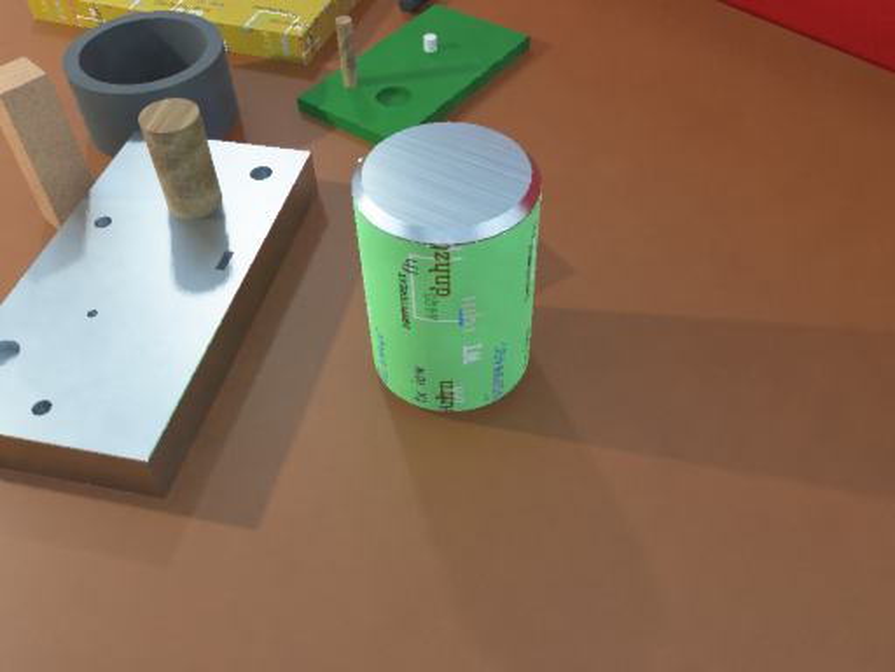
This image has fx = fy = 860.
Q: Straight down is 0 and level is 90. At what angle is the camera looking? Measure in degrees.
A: 42
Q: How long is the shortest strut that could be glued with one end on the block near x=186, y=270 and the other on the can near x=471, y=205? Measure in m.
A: 0.07
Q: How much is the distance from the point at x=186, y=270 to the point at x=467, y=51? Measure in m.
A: 0.27
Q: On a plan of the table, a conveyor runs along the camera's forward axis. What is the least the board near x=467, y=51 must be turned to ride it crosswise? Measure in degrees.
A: 53
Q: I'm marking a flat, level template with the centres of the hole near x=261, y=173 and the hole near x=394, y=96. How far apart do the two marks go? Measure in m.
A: 0.12
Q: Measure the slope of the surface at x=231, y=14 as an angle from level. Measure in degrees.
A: 2
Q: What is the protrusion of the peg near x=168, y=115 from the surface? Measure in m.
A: 0.05
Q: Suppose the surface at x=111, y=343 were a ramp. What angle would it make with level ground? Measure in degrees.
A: 0
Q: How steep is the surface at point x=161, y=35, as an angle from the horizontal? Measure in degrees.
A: 90
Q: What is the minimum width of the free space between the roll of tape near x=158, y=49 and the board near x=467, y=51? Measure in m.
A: 0.04
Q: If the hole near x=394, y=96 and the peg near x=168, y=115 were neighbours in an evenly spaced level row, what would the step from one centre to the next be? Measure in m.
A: 0.16
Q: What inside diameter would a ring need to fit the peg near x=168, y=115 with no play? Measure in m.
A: 0.03
